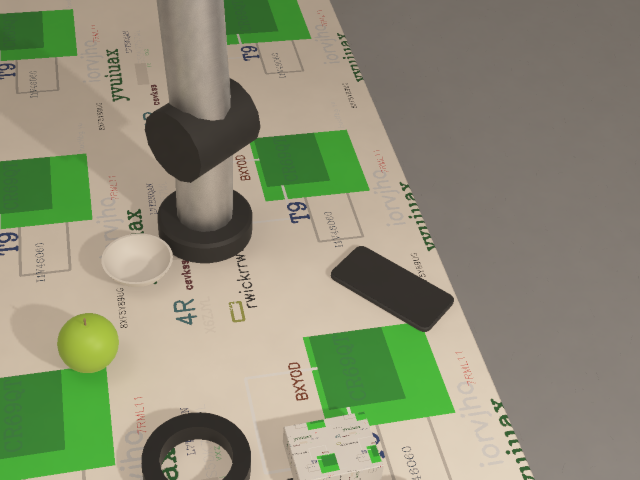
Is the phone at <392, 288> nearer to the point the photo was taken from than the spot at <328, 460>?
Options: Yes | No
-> No
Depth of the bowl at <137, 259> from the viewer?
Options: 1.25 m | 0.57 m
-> 1.25 m
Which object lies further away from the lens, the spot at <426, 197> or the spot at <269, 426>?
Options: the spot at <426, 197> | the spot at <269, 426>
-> the spot at <426, 197>
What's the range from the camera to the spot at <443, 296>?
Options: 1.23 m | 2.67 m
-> 1.23 m
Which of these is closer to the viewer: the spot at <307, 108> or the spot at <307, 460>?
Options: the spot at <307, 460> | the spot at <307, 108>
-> the spot at <307, 460>
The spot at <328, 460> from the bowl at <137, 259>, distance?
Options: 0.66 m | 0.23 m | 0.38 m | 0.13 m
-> 0.38 m
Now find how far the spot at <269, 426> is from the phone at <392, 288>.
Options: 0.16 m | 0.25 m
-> 0.25 m
